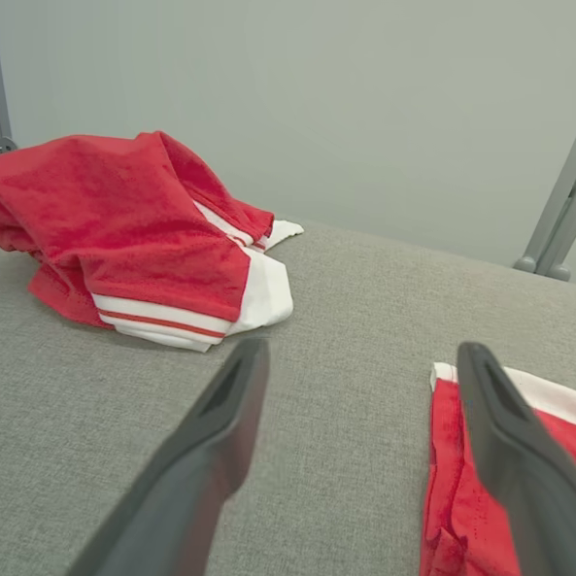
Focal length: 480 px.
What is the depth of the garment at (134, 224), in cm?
29.3
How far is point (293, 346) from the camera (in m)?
0.318
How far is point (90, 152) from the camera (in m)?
0.284
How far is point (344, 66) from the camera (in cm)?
73.2
